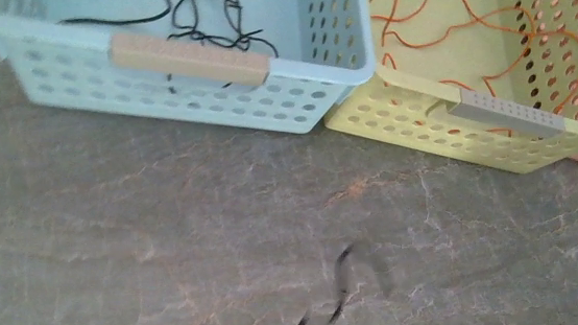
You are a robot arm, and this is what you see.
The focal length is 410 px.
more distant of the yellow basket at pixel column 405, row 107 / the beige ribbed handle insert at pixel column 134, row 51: yellow basket
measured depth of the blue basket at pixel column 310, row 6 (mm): 326
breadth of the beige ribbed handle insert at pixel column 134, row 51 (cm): 1.6
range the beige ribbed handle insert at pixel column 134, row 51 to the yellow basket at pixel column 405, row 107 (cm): 17.7
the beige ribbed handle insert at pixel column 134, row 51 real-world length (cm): 7.8
